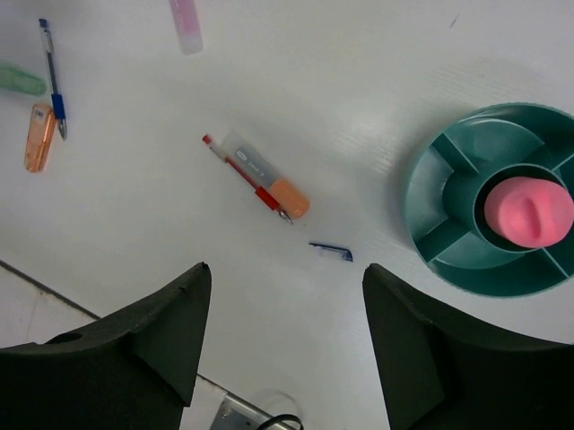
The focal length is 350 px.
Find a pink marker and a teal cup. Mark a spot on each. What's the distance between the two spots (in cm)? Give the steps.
Pink marker: at (529, 211), depth ≈ 20.5 cm
Teal cup: at (413, 193), depth ≈ 34.1 cm
Gap across the image ≈ 3.0 cm
Depth gap = 34.1 - 20.5 = 13.6 cm
Distance = sqrt(gap across the image^2 + depth gap^2) = sqrt(3.0^2 + 13.6^2) = 13.9 cm
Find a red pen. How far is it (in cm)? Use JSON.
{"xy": [244, 172], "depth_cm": 39.3}
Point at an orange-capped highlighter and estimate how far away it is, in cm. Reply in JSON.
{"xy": [273, 184], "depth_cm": 37.7}
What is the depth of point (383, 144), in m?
0.363
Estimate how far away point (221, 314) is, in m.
0.430
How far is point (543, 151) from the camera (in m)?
0.304
